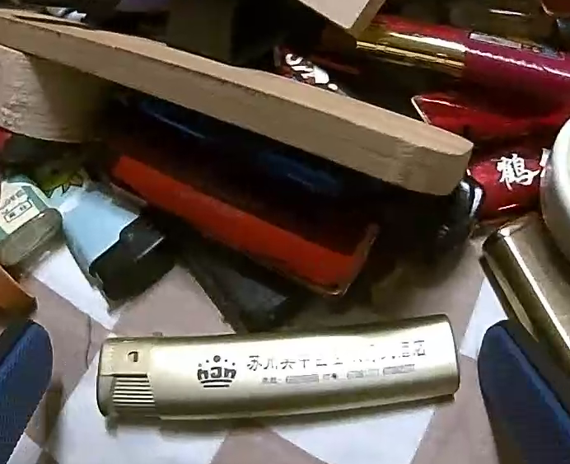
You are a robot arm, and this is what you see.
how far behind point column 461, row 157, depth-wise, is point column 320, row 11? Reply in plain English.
Point column 320, row 11 is farther by 4.2 cm.

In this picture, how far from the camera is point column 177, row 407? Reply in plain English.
It's roughly 10.8 cm from the lens.

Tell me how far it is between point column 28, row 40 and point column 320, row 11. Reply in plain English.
Just about 8.2 cm.

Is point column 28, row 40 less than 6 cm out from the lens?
No.

